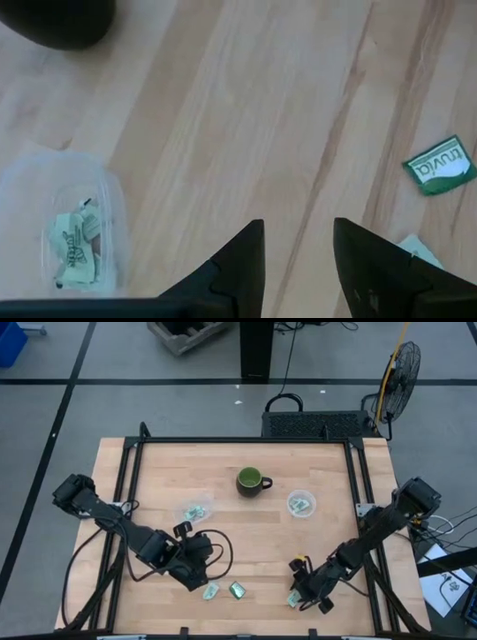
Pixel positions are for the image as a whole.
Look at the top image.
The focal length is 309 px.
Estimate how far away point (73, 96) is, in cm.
30.3
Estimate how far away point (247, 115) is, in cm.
28.3
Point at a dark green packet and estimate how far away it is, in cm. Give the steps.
Location: (441, 167)
Edges: (416, 182), (468, 154)
Apparent size = sqrt((468 - 416)^2 + (182 - 154)^2) = 59 px
Physical size ≈ 5.0 cm
Depth = focal length * physical size / apparent size = 309 * 5.0 / 59 = 26.2 cm
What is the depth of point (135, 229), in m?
0.272
